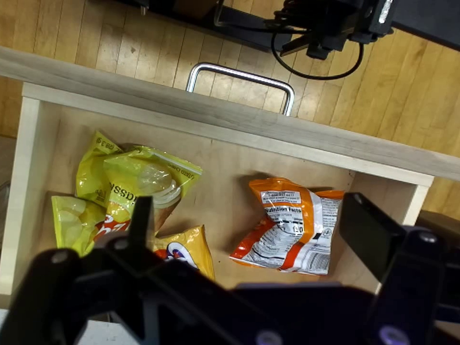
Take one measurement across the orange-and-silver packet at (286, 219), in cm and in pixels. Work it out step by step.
Actual size ≈ 9.5 cm
Edge pixels: (277, 268), (294, 183)
Apparent size = √((294 - 277)² + (268 - 183)²) = 87 px
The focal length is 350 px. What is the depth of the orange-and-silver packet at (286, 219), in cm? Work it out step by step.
Distance from the camera = focal length × actual size / apparent size = 350 × 9.5 / 87 = 38.2 cm
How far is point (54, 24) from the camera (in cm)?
97.3
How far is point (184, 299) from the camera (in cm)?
8.0
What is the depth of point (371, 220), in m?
0.133
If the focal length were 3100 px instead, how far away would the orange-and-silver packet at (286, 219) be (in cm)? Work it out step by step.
Distance from the camera = focal length × actual size / apparent size = 3100 × 9.5 / 87 = 338.5 cm
